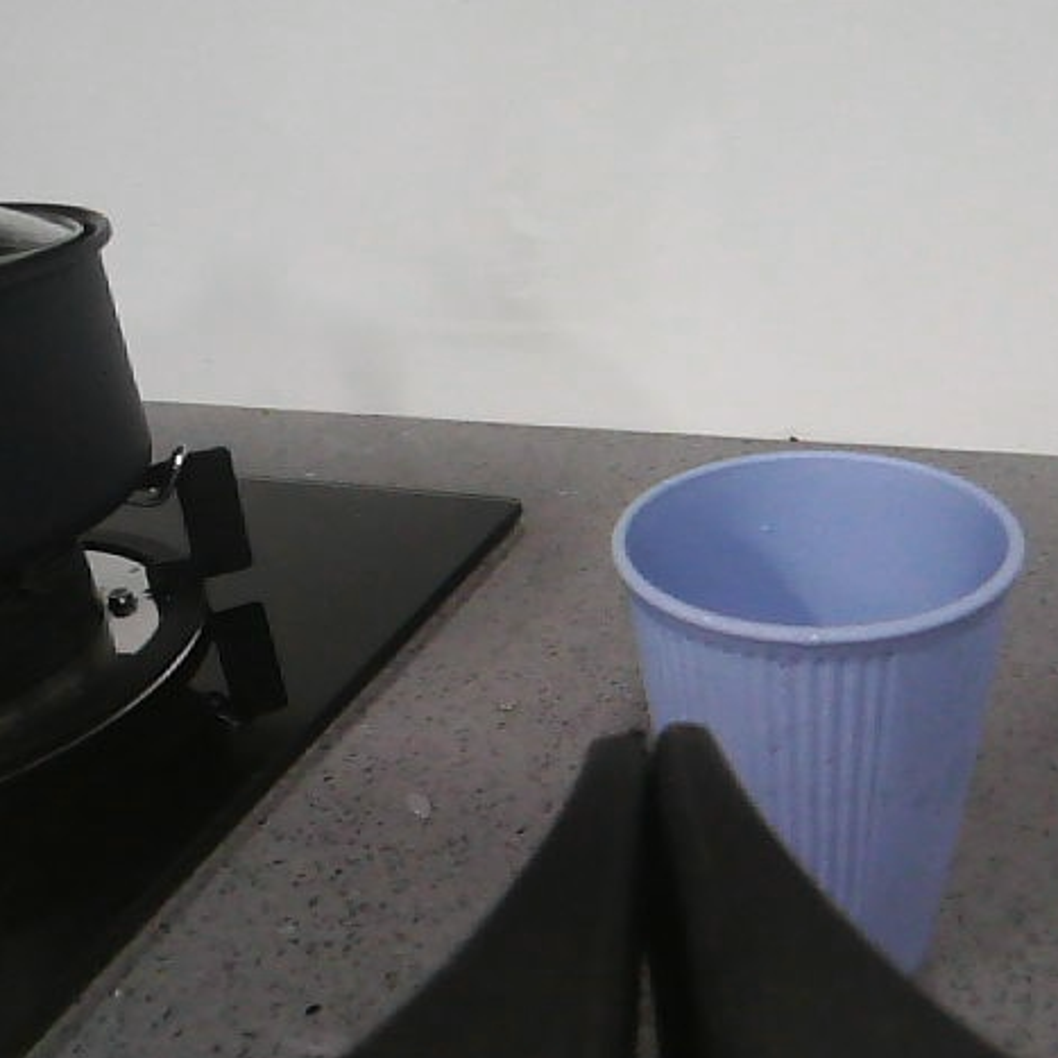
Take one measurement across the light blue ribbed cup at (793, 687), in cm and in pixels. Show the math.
Real size ~ 6.9 cm
Edge pixels: (639, 650), (980, 733)
Apparent size = sqrt((980 - 639)**2 + (733 - 650)**2) = 351 px
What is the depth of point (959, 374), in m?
0.51
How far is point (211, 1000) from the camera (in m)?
0.26
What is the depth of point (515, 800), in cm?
31.9
